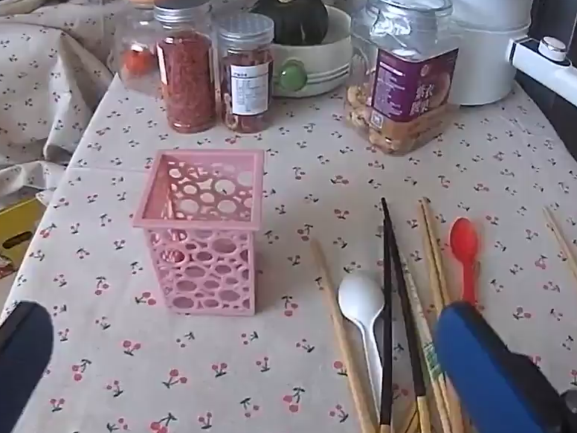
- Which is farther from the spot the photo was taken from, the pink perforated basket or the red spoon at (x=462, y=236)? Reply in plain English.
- The red spoon is more distant.
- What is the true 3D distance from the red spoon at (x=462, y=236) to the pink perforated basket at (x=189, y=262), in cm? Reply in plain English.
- It comes to 23.8 centimetres.
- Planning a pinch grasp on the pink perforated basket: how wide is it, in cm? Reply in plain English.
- Looks like 6.8 centimetres.
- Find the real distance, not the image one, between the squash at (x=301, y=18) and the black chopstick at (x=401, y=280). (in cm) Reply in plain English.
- Approximately 32.5 centimetres.
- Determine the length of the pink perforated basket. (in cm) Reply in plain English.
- It's 11.9 centimetres long.
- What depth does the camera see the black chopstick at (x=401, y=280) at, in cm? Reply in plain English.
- Looks like 33.8 centimetres.
